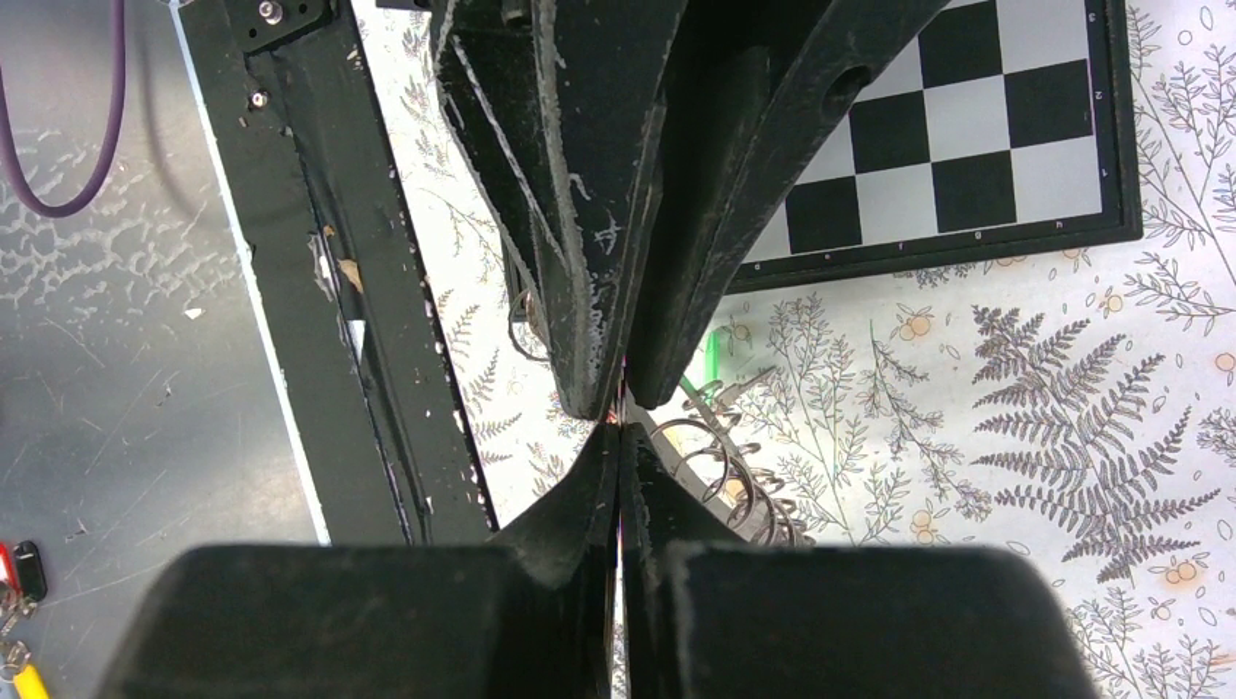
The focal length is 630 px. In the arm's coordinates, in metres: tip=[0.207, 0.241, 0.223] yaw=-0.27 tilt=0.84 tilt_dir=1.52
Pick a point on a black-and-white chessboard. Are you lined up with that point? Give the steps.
Black-and-white chessboard: pixel (971, 168)
Where the gripper would land, going straight down: (713, 367)
Gap right in the picture ≈ 0.127 m
Gap up in the picture ≈ 0.100 m
Picture right, in the arm's axes = (cos(yaw), sin(yaw)) = (cos(-0.27), sin(-0.27)) = (0.964, -0.267)
Picture up, in the arm's axes = (-sin(yaw), cos(yaw)) = (0.267, 0.964)
Move = gap right × picture right + gap up × picture up = 0.127 × (0.964, -0.267) + 0.100 × (0.267, 0.964) = (0.149, 0.062) m
Goal = tip + move = (0.207, 0.241) + (0.149, 0.062) = (0.356, 0.303) m
Distance to move = √(0.149² + 0.062²) = 0.161 m
Lined up (within 0.02 m)? 0.161 ≥ 0.02, so no
